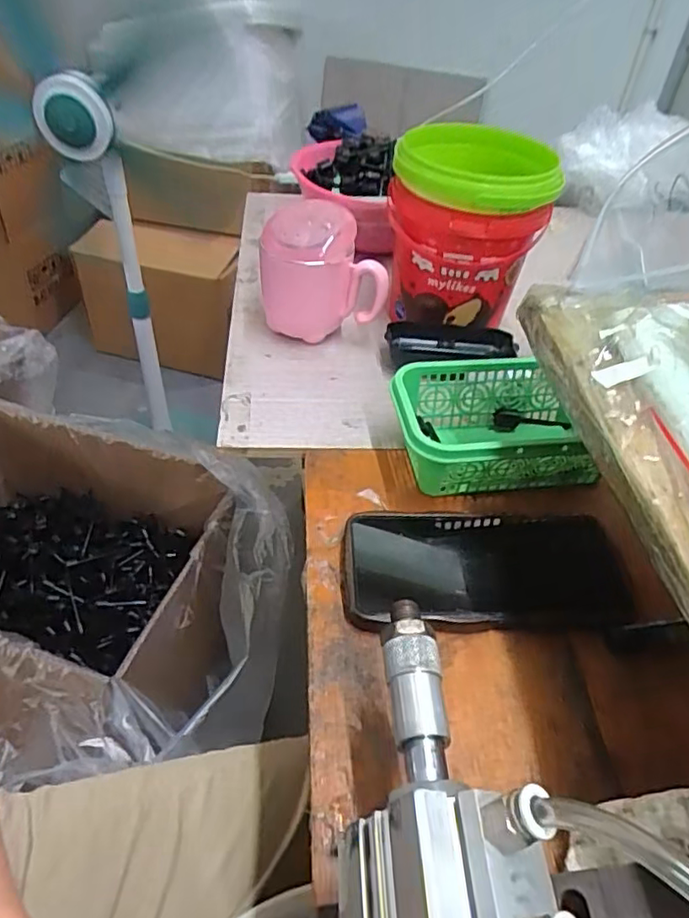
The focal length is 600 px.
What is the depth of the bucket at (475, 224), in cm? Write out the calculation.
Edges: (475, 124), (475, 328)
Real size ≈ 18.2 cm
Apparent size = 328 - 124 = 204 px
Depth = focal length * real size / apparent size = 600 * 18.2 / 204 = 53.5 cm
